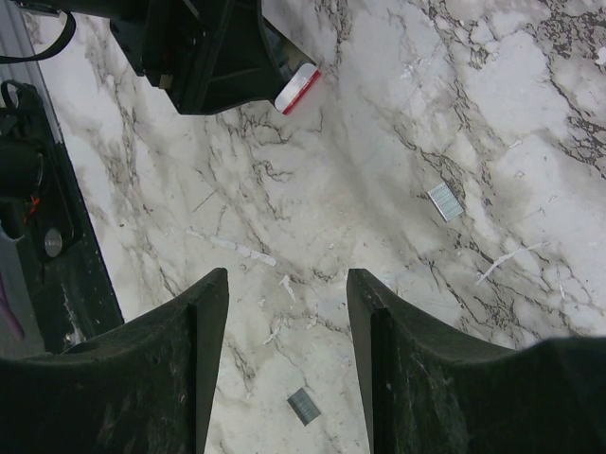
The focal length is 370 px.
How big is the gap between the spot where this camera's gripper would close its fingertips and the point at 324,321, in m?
0.116

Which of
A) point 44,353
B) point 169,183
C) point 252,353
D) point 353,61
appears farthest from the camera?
point 44,353

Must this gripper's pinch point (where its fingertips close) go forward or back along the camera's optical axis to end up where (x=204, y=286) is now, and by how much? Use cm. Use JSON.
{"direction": "back", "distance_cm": 3.0}

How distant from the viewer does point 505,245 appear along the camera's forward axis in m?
0.206

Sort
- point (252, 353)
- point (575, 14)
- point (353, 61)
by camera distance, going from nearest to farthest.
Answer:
point (575, 14) → point (353, 61) → point (252, 353)

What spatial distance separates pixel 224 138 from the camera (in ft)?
0.968

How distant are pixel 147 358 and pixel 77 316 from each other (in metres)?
0.372

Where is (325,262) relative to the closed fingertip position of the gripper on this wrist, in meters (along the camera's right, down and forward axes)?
(0.021, 0.005, 0.106)

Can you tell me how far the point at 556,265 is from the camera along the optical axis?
19.5 cm

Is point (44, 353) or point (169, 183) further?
point (44, 353)

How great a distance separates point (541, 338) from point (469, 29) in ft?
0.586

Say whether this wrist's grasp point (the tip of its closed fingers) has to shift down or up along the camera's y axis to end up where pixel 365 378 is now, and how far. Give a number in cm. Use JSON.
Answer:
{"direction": "down", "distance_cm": 2.7}

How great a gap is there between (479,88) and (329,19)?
0.114m

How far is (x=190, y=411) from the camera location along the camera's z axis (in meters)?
0.095

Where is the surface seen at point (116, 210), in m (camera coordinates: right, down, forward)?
(-0.179, -0.017, 0.353)

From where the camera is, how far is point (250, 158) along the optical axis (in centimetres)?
28.4

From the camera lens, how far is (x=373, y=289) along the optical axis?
0.376 ft

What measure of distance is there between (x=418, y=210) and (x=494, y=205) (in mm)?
42

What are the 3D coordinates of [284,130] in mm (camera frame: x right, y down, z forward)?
(-15, -71, 271)

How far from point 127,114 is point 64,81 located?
113 millimetres

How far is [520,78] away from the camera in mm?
203

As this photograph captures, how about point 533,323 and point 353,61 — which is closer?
point 533,323

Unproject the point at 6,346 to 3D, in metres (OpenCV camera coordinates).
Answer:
(-0.349, 0.138, 0.431)

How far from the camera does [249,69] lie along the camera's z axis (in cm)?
22.3

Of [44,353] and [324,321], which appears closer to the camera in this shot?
[324,321]

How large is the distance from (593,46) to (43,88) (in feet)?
1.635

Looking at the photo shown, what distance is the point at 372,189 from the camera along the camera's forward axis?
0.789 feet
